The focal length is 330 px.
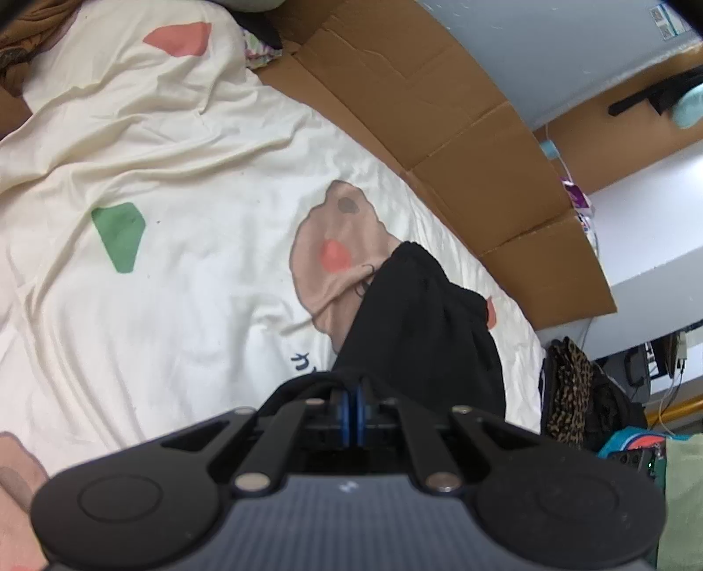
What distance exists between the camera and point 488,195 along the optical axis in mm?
501

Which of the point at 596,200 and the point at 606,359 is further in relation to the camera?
the point at 606,359

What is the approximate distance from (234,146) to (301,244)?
11.3 cm

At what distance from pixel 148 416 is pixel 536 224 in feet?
1.987

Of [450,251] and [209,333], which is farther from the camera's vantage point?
[450,251]

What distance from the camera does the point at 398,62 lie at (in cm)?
39.3

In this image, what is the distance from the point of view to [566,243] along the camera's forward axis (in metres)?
0.457

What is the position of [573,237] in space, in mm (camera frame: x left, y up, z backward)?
(-386, 122, -441)

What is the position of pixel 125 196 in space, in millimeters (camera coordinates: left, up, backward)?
(161, 82, -183)

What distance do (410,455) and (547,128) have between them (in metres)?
0.858

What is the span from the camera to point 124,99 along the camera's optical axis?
0.567 ft

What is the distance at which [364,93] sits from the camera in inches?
17.70

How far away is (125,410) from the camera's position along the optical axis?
0.499 ft

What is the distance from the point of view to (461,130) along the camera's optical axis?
443mm

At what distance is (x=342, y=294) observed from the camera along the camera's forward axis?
294 millimetres

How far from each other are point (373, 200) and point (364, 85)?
0.245 m

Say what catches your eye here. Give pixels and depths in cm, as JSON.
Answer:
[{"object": "leopard-print garment", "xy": [566, 386], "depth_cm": 50.8}, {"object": "printed sheet", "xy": [175, 307], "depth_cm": 19.6}, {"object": "black cloth", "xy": [417, 316], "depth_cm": 29.7}]

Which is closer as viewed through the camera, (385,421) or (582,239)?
(385,421)
